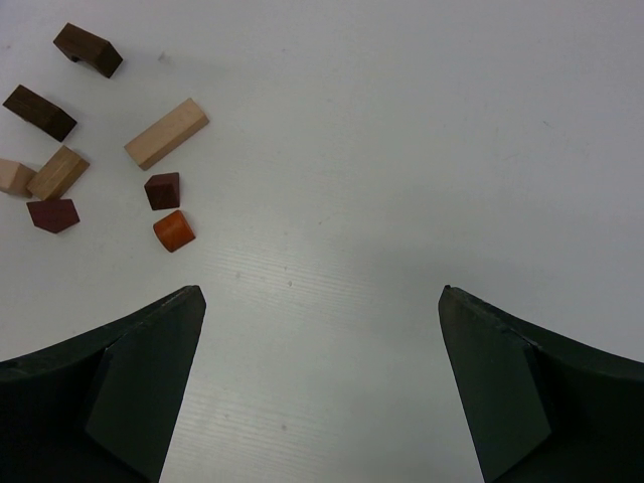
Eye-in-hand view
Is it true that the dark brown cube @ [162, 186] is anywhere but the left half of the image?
no
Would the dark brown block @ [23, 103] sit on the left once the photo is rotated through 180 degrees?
no
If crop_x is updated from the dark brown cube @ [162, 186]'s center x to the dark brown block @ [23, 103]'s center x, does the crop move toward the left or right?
left
